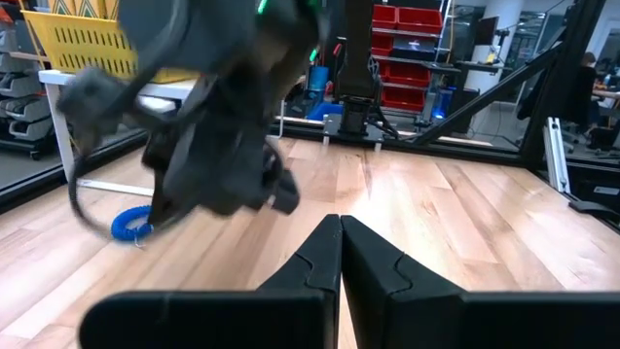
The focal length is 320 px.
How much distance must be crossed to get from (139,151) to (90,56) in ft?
0.73

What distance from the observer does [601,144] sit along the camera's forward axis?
3.52 meters

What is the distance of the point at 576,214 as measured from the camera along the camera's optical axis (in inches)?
18.05

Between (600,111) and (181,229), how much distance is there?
15.453ft

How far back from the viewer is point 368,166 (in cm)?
55.7

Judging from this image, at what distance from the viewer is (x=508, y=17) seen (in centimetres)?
368.4

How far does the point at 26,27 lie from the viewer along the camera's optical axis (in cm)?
198.8

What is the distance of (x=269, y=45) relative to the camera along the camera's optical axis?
177mm

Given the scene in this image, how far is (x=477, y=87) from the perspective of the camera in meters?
3.63

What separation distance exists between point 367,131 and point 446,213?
29.2 centimetres

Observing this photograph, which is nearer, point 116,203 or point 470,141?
point 116,203

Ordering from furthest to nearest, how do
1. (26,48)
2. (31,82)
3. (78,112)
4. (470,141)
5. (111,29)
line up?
(31,82), (26,48), (470,141), (111,29), (78,112)

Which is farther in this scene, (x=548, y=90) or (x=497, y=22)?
(x=497, y=22)

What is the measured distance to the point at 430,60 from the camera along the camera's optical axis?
12.196 ft

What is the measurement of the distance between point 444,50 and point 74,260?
419.3 cm

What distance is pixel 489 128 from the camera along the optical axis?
12.450ft

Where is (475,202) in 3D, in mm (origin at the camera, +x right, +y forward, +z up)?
(246, 465, -42)

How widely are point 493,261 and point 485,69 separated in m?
3.78

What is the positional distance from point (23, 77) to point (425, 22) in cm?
378.6

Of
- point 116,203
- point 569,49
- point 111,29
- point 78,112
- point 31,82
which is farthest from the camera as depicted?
point 31,82

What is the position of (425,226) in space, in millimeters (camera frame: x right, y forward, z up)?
(142, 384, -64)

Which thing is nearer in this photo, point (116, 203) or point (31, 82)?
point (116, 203)

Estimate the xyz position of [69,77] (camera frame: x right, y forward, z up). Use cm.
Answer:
(-25.7, 33.6, 10.4)
